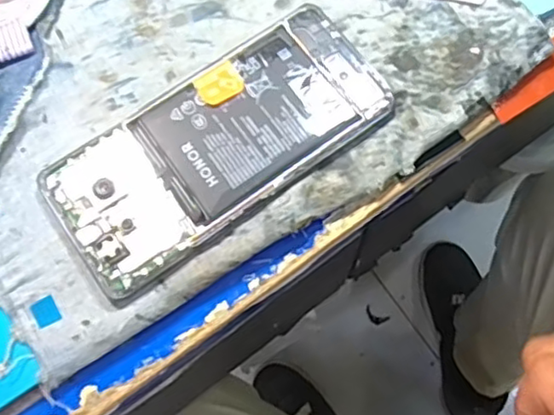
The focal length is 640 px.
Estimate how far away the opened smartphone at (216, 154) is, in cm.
30.4
